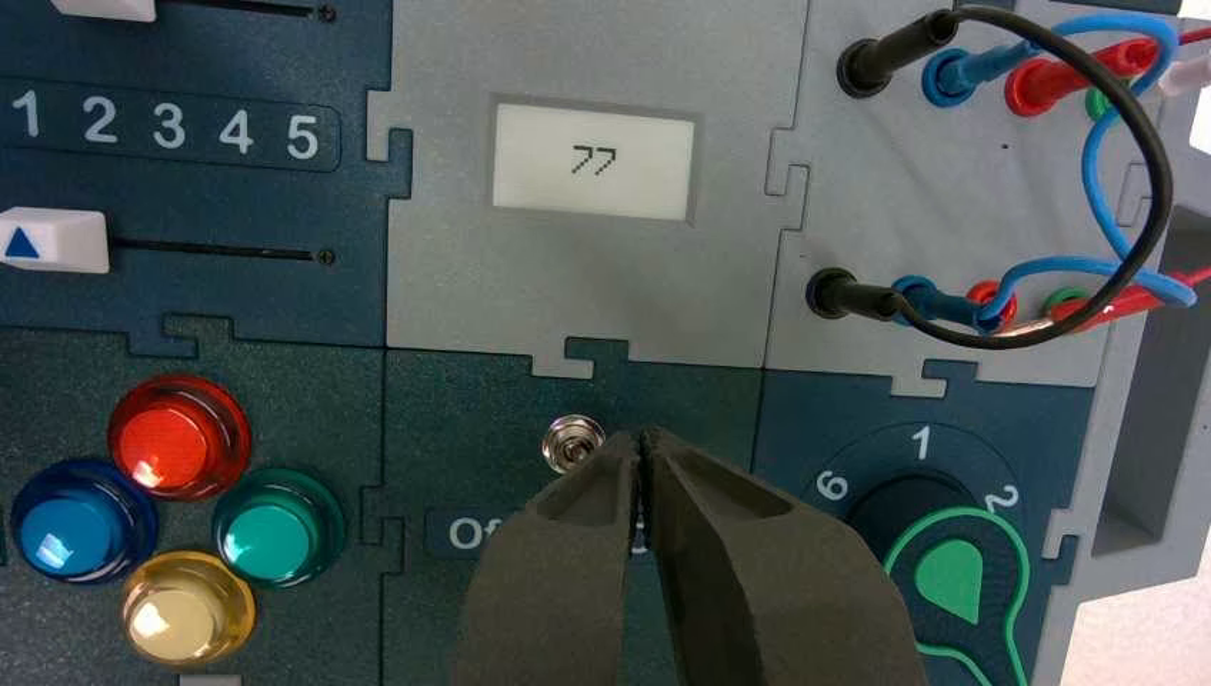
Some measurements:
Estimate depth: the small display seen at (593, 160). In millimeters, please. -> 151 millimeters
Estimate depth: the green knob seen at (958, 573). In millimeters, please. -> 155 millimeters
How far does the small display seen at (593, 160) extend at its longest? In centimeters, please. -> 4.8 centimeters
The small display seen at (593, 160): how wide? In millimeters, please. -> 24 millimeters
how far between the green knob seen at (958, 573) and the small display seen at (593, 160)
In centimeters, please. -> 14.1 centimeters
